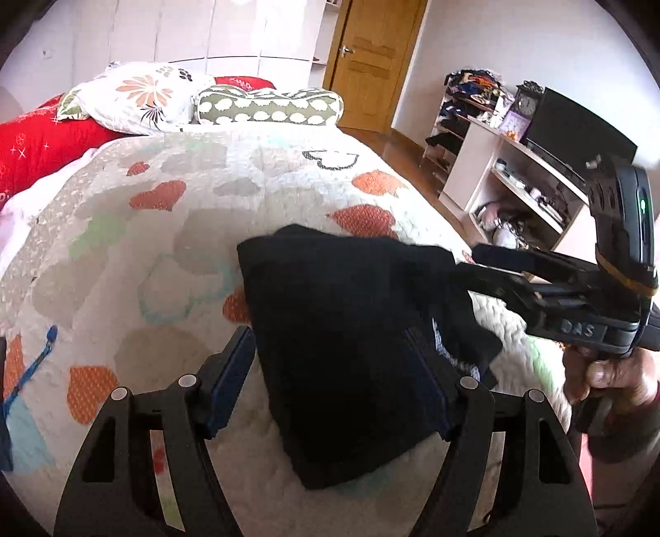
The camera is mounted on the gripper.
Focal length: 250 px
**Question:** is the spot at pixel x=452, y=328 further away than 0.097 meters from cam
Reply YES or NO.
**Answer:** YES.

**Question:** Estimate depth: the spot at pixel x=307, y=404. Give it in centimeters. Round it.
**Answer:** Roughly 14 centimeters.

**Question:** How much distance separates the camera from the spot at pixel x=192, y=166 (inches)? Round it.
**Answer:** Roughly 15 inches.

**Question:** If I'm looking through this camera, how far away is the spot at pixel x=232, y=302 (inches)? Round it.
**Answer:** Roughly 8 inches.

